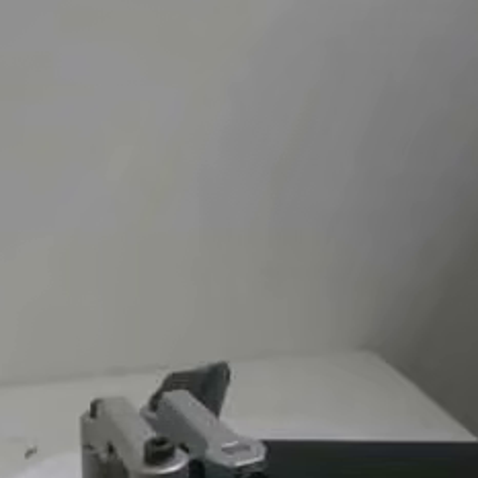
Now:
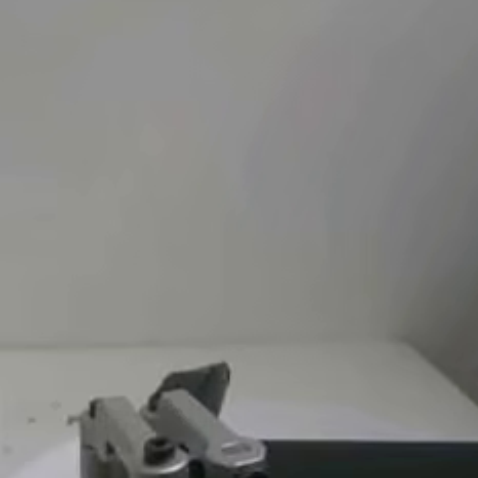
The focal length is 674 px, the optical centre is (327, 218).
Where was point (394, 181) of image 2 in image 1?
[346, 190]
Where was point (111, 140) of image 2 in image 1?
[58, 172]
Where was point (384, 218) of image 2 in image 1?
[339, 228]
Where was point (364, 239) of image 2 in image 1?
[320, 250]
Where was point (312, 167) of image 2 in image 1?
[262, 183]
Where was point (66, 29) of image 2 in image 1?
[4, 67]
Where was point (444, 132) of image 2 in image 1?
[391, 138]
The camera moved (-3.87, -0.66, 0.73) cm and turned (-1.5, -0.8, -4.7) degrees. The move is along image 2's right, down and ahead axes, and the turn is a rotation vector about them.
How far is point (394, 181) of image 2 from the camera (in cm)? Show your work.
In image 1: (346, 190)
Lens distortion: small
With the camera's turn undone = (346, 190) rotated by (1.5, 0.8, 4.7) degrees = (358, 174)
Disparity in x = 358 - 394 = -36 px
Pixels from centre = 358 - 327 = 31 px
Depth = (focal length * move right - pixels from centre * move ahead) / disparity = (674 * (-3.87) - 31 * 0.73) / (-36) = (-2608.38 - 22.63) / (-36) = -2631.01 / (-36) = 73.1 cm
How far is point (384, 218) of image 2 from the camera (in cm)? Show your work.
In image 1: (339, 228)
Lens distortion: small
With the camera's turn undone = (339, 228) rotated by (1.5, 0.8, 4.7) degrees = (348, 212)
Disparity in x = 348 - 384 = -36 px
Pixels from centre = 348 - 327 = 21 px
Depth = (focal length * move right - pixels from centre * move ahead) / disparity = (674 * (-3.87) - 21 * 0.73) / (-36) = (-2608.38 - 15.33) / (-36) = -2623.71 / (-36) = 72.9 cm
